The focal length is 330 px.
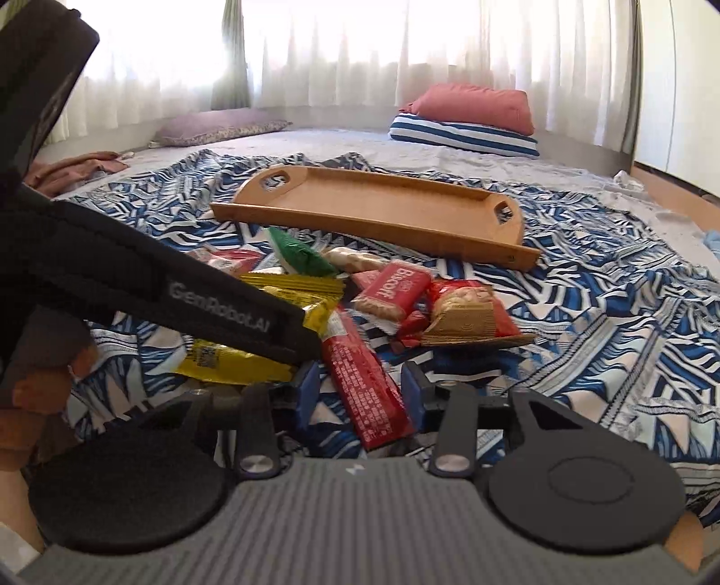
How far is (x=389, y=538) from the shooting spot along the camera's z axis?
3.9cm

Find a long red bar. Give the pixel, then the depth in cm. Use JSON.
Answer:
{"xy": [364, 383], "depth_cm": 13.7}

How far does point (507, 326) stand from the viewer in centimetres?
18.0

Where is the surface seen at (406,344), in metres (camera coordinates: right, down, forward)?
(0.030, 0.034, 0.201)

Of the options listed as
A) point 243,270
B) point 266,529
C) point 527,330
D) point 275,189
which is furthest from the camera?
point 275,189

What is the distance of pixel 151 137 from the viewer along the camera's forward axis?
1362mm

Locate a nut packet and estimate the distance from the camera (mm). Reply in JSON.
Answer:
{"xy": [468, 312], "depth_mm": 186}

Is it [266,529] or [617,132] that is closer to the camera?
[266,529]

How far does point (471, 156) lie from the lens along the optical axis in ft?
3.656

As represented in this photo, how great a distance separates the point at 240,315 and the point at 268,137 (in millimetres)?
1451

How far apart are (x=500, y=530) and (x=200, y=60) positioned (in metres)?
2.135

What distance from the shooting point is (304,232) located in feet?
1.158

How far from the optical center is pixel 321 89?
1.655 meters

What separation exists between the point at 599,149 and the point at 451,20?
1038 mm

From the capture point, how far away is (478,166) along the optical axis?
0.885m

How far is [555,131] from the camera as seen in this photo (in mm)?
1387

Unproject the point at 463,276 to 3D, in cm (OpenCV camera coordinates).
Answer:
(9.9, -1.1, 30.3)

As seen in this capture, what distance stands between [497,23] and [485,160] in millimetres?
985

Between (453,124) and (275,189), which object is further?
(453,124)
